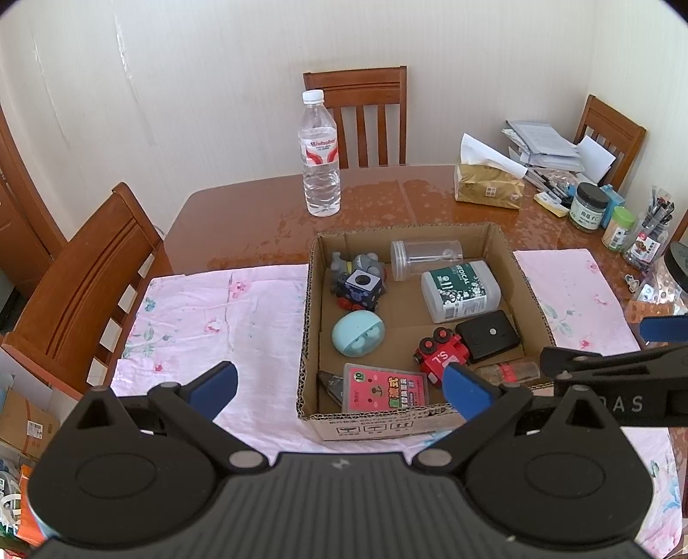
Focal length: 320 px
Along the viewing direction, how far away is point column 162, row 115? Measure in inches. Roughly 42.2 inches from the viewpoint.
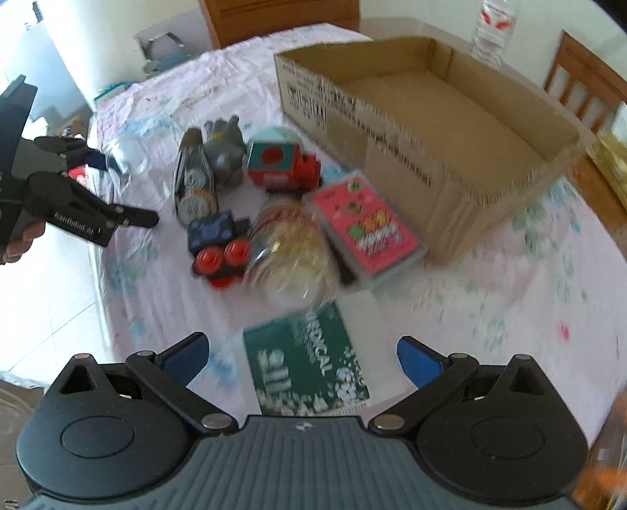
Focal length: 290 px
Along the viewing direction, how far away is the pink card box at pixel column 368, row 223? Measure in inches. Roughly 8.0 inches from the viewpoint.
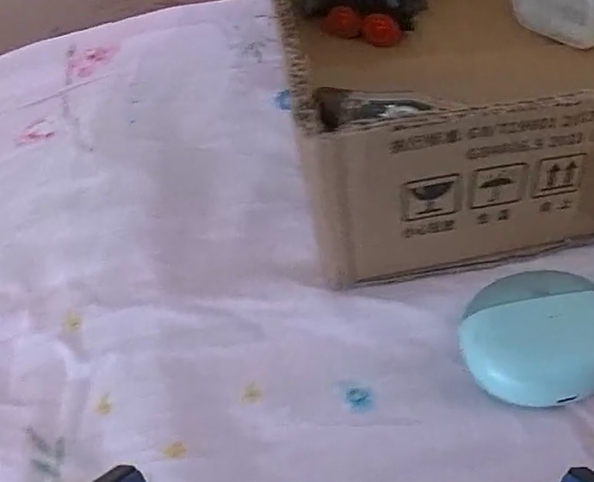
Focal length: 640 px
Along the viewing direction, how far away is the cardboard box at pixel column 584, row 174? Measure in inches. Roughly 8.4 inches from the viewpoint.
